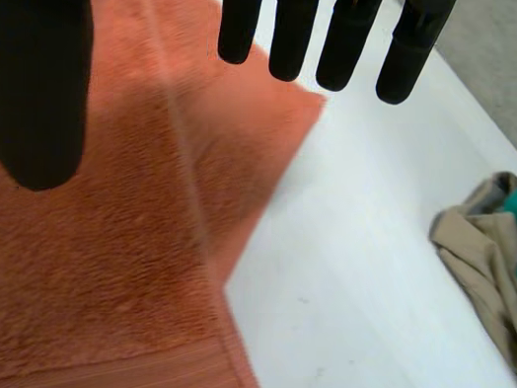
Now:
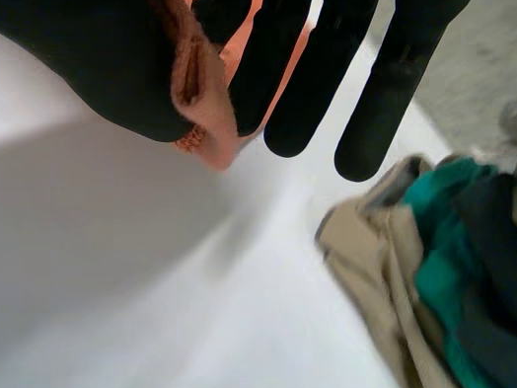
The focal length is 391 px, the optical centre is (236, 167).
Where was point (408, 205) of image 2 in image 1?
[509, 212]
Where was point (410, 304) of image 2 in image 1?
[515, 290]
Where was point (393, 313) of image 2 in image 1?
[499, 298]
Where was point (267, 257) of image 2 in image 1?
[398, 246]
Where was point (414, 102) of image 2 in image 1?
[493, 123]
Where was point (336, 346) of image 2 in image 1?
[454, 319]
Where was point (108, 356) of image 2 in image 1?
[316, 298]
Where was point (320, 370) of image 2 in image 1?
[444, 334]
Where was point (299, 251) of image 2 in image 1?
[418, 245]
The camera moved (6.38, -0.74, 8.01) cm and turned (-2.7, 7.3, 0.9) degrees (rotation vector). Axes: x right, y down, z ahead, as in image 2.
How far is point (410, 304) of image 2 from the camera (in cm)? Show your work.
Match in image 1: (515, 290)
Lens distortion: small
With the camera's turn undone = (515, 290) rotated by (2.7, -7.3, -0.9) degrees = (444, 258)
Shift in y = 258 - 304 = -46 px
Pixels from centre = 258 - 167 = 91 px
Depth = (focal length * move down - pixels from centre * move ahead) / shift = (391 * (-0.74) - 91 * 8.01) / (-46) = (-289.34 - 728.91) / (-46) = -1018.25 / (-46) = 22.1 cm
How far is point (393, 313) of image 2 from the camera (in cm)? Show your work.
Match in image 1: (499, 298)
Lens distortion: small
With the camera's turn undone = (499, 298) rotated by (2.7, -7.3, -0.9) degrees = (431, 266)
Shift in y = 266 - 313 = -47 px
Pixels from centre = 266 - 167 = 99 px
Depth = (focal length * move down - pixels from centre * move ahead) / shift = (391 * (-0.74) - 99 * 8.01) / (-47) = (-289.34 - 792.99) / (-47) = -1082.33 / (-47) = 23.0 cm
